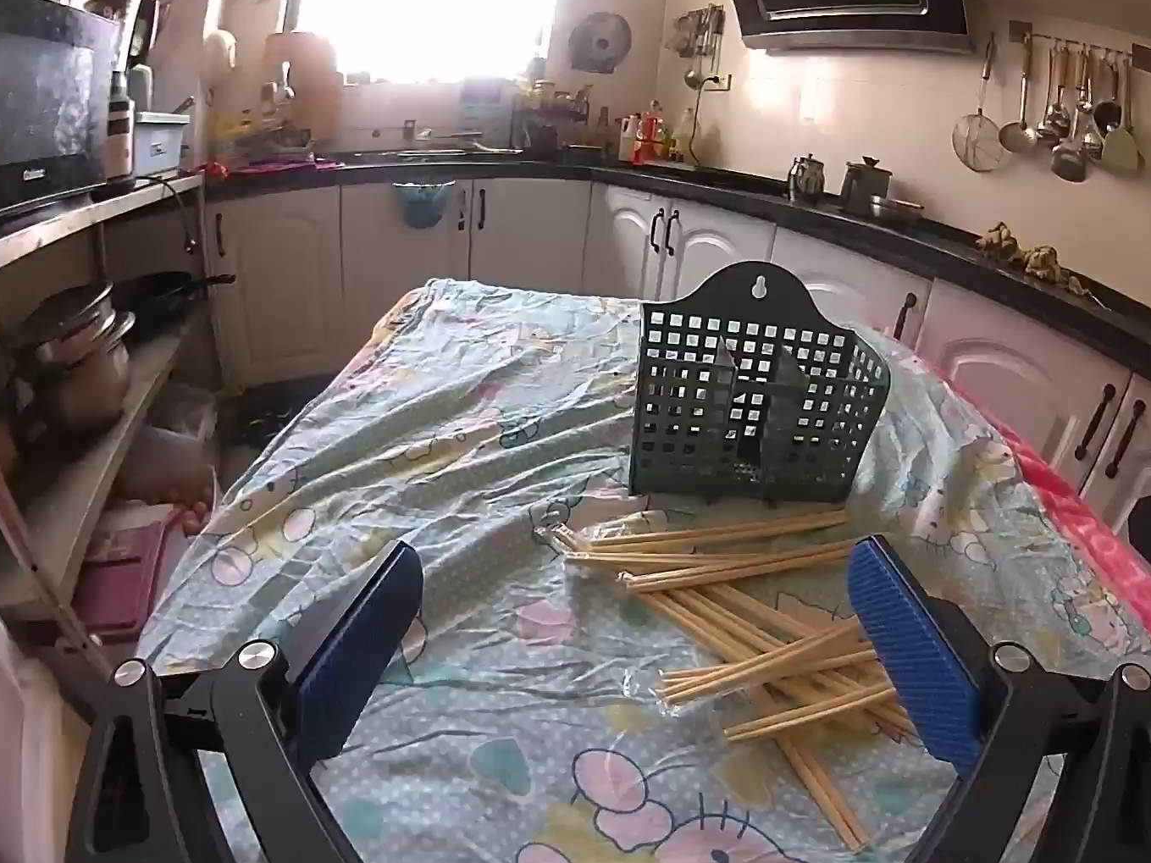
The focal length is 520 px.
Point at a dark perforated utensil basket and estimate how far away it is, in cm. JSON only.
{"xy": [756, 397], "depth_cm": 34.5}
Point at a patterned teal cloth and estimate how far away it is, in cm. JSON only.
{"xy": [517, 760], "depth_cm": 18.6}
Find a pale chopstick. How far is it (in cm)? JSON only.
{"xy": [743, 531], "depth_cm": 33.5}
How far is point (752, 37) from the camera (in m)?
1.489
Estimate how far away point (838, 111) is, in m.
1.375
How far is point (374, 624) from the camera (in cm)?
8.2
